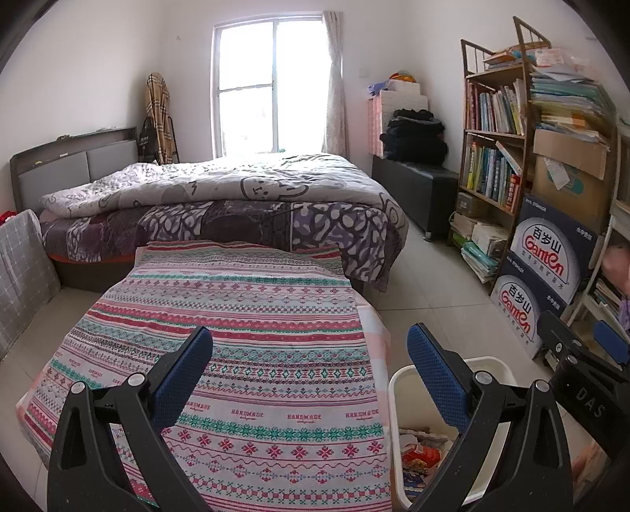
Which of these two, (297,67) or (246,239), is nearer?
(246,239)

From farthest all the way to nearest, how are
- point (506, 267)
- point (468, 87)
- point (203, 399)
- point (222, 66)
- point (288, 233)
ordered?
point (222, 66)
point (468, 87)
point (506, 267)
point (288, 233)
point (203, 399)

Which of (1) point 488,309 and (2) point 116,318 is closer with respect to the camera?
(2) point 116,318

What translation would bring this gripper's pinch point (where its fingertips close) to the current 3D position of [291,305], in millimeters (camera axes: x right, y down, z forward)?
(-35, 48, 311)

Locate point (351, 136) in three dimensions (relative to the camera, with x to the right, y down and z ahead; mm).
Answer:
(435, -1322, 2324)

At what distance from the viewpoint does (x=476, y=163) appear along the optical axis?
3.054 feet

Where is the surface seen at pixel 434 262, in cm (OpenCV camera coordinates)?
(62.1, 0.5, 110.6)

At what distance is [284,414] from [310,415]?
32 mm

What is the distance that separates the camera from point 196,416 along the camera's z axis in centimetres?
24.0

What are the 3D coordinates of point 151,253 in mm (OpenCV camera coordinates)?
(-476, -23, 618)

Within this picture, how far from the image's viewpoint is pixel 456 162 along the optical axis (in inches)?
57.40

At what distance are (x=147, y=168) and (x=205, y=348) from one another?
221.2 cm

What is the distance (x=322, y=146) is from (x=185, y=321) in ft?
8.073

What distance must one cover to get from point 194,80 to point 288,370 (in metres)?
3.096

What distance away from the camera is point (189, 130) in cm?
231.0

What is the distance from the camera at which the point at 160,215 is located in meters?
0.690

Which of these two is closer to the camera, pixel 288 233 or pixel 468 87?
pixel 288 233

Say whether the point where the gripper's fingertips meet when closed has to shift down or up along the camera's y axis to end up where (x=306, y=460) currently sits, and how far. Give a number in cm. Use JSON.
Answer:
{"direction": "down", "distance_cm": 18.6}

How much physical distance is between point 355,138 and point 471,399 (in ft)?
8.790

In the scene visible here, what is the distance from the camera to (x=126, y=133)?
1.675 meters

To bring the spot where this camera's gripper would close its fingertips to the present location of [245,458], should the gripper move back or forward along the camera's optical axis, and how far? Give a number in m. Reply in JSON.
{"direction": "forward", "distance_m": 0.070}

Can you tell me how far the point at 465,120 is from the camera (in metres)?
0.909

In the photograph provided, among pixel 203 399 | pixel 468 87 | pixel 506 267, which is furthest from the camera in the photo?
pixel 468 87

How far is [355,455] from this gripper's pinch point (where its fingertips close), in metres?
0.205

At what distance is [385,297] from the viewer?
880mm

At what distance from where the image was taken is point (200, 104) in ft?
7.097

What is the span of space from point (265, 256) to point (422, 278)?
72.8cm
